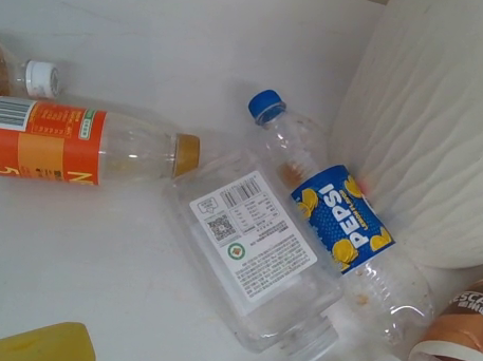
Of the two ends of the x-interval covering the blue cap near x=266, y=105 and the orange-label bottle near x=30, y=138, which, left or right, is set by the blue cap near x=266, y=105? right
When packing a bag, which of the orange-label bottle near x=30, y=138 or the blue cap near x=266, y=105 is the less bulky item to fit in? the blue cap
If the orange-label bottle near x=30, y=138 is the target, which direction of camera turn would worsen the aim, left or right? right
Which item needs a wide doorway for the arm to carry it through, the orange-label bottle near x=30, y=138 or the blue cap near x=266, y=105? the orange-label bottle
